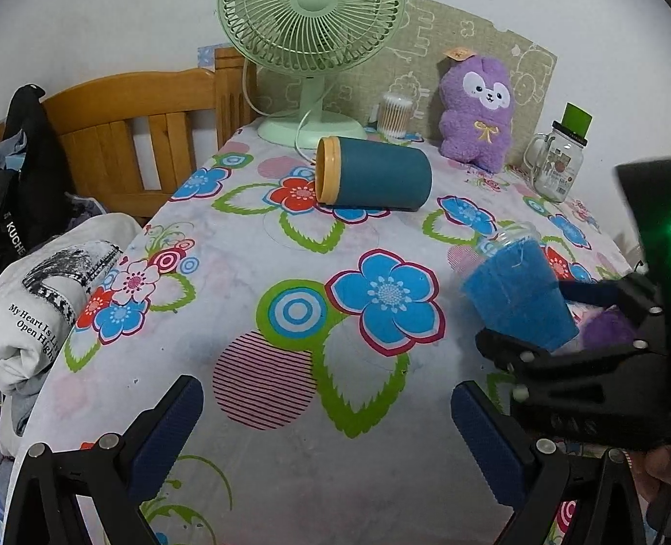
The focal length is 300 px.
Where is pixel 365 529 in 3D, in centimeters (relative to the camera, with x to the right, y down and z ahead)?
(1.5, 11.8, 10.0)

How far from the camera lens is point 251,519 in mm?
97

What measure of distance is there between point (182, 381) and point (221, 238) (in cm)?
15.8

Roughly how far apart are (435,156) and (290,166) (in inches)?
9.89

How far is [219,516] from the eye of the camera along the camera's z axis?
0.095 metres

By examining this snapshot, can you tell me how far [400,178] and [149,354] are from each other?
249mm

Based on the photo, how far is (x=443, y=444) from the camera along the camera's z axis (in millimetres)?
136

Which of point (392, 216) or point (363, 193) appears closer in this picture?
point (363, 193)

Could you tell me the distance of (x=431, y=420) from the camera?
0.146 m

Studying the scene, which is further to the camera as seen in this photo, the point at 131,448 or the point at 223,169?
the point at 223,169

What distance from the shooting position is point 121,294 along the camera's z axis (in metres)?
0.177

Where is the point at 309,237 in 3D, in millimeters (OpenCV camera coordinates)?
(-21, -30, 247)

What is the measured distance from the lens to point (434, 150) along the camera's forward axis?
1.557ft

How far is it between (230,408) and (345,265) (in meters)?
0.133

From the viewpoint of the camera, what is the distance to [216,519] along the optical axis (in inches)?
3.67

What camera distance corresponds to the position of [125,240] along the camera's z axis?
413 mm

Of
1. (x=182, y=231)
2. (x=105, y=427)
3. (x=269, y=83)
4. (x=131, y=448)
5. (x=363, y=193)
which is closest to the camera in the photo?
(x=131, y=448)

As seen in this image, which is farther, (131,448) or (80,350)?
(80,350)

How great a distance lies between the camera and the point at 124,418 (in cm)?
11.8

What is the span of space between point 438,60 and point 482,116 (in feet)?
0.470

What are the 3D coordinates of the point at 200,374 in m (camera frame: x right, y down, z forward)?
(-0.075, 0.056, 0.148)

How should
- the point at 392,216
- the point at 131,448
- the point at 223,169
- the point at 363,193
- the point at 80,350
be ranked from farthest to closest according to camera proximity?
the point at 223,169, the point at 392,216, the point at 363,193, the point at 80,350, the point at 131,448

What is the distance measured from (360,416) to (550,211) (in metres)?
0.463
